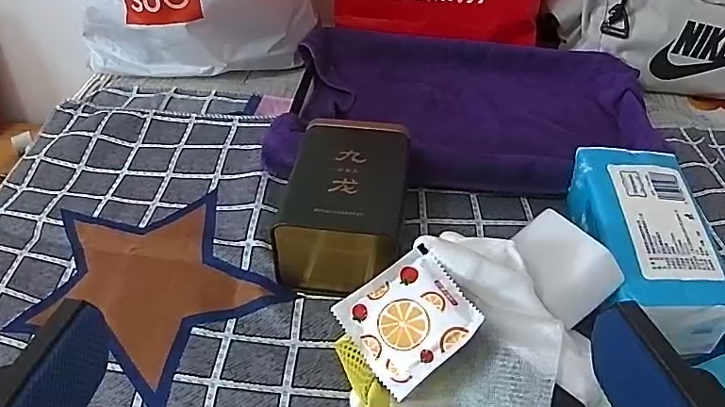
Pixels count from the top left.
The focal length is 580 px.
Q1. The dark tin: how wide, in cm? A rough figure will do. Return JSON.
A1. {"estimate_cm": 8}

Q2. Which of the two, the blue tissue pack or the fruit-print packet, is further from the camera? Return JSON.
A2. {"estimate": "blue tissue pack"}

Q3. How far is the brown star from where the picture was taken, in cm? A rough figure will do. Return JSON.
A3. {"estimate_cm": 38}

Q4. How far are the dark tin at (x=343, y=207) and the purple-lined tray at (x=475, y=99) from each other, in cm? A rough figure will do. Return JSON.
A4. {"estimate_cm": 26}

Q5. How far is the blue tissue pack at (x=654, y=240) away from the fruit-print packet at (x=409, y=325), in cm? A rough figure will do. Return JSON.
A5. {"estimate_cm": 18}

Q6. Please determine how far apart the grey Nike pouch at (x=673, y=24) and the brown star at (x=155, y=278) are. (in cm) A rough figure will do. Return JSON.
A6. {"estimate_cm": 58}

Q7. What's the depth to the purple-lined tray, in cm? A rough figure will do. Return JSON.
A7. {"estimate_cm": 57}

